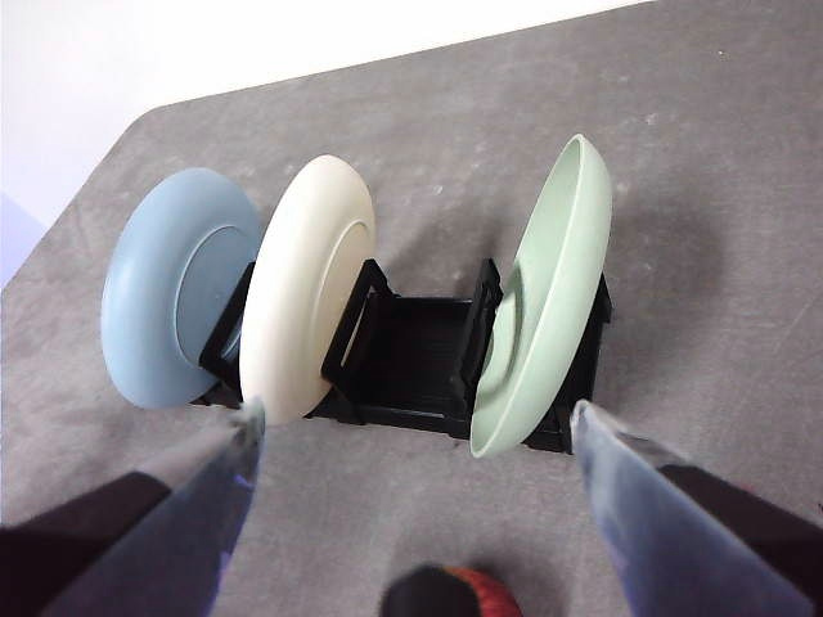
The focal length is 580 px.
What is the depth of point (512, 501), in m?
0.38
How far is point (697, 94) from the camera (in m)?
0.53
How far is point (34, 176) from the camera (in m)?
1.22
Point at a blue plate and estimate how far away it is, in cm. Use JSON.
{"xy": [161, 291], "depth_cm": 41.8}
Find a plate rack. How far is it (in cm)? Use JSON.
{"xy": [425, 359], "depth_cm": 47.2}
